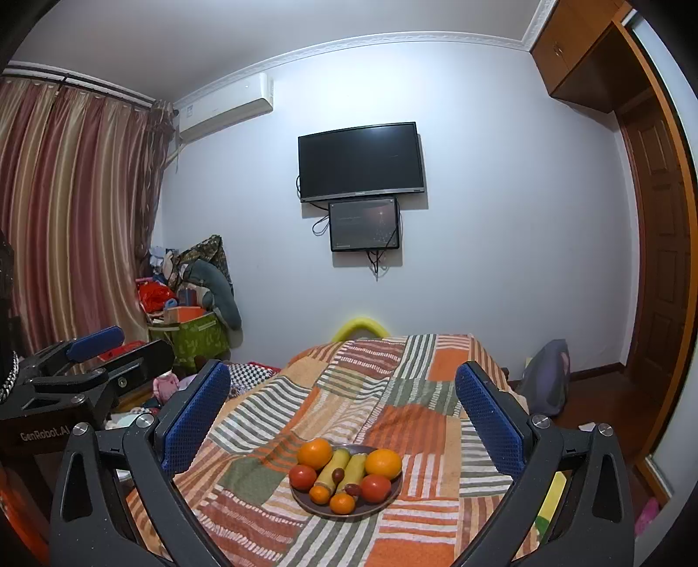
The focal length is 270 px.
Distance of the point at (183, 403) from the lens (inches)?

3.2

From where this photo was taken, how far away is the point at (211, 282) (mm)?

1655

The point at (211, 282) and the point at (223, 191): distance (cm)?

66.2

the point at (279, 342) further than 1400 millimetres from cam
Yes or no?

yes

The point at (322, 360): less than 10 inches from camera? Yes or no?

no

